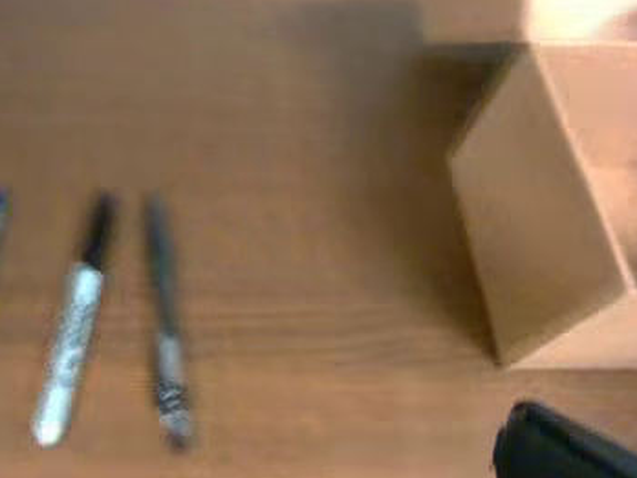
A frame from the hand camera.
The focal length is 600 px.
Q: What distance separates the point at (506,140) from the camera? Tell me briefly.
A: Estimated at 12.9 in.
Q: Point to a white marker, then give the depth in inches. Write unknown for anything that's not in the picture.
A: (72,334), 10.9 in
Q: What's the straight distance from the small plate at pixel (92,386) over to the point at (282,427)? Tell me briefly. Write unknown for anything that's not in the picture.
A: unknown
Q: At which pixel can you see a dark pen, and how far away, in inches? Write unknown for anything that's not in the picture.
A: (163,325), 11.6 in
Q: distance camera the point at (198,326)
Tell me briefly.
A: Estimated at 11.9 in.
